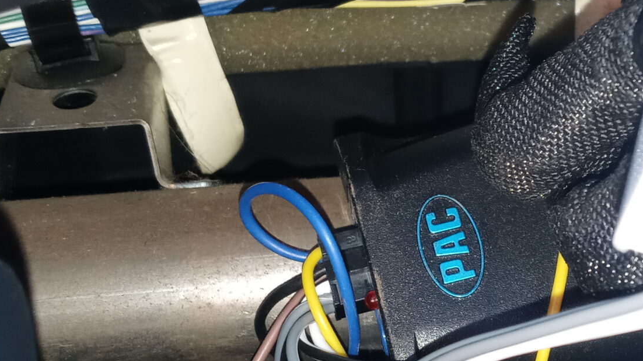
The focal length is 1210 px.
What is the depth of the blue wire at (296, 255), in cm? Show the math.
Endpoints: (241, 195), (359, 339)
Physical size ≈ 3.7 cm
Size in pixels = √((359 - 241)² + (339 - 195)²) = 186 px
Depth = focal length · physical size / size in pixels = 1210 · 3.7 / 186 = 24.1 cm
